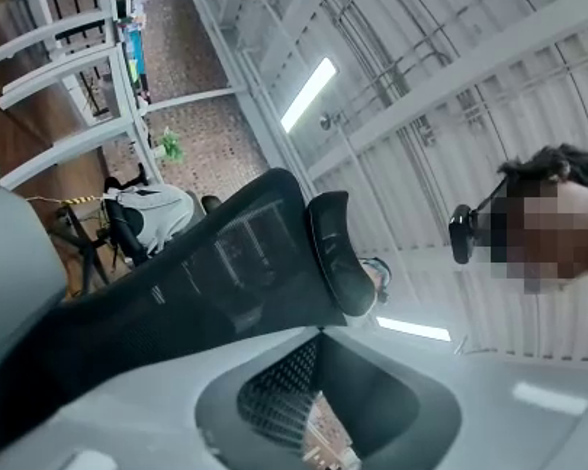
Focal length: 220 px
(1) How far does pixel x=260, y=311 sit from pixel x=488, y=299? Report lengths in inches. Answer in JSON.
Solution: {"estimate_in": 103.6}
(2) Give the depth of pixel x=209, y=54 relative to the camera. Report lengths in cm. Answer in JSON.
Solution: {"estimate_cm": 298.6}
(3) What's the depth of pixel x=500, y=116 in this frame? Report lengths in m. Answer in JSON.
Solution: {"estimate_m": 1.102}
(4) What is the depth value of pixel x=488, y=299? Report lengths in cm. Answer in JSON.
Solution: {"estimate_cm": 182.6}
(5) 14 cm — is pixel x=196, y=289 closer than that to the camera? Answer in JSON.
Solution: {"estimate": false}
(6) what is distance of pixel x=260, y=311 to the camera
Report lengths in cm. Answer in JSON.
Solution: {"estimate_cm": 39.9}
